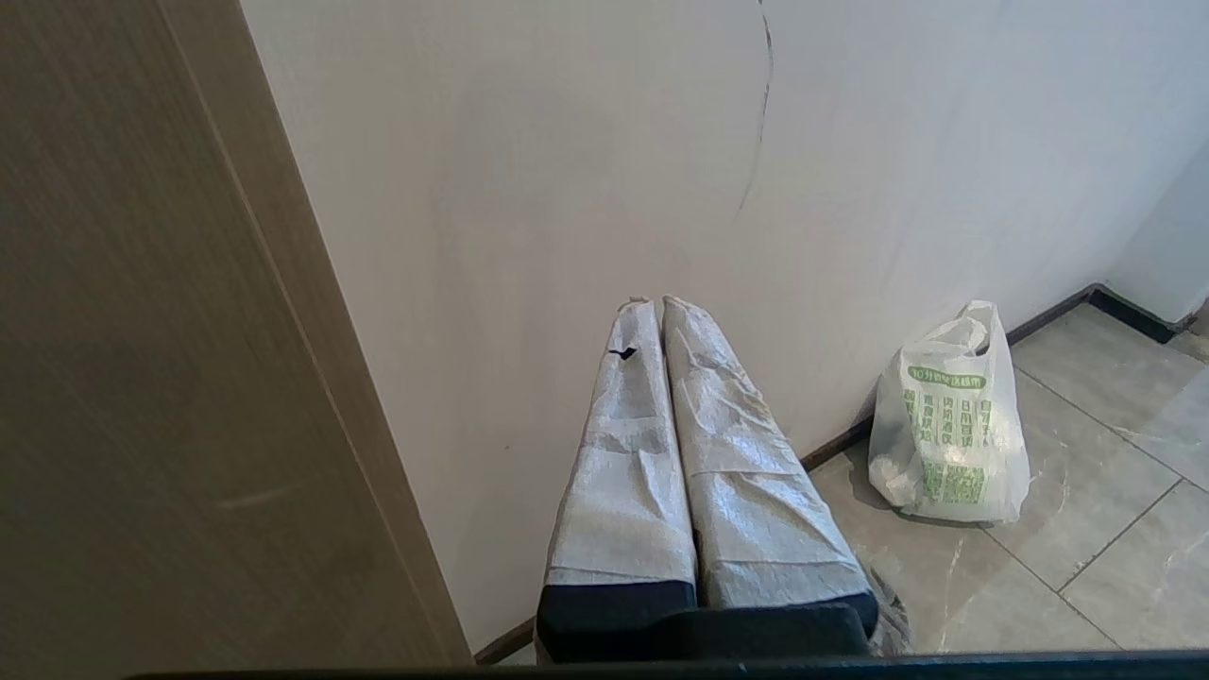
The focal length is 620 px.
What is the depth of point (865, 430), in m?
1.142
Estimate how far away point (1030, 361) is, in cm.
132.0
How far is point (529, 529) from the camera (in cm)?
69.8
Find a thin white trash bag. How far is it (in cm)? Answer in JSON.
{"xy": [946, 440], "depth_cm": 97.1}
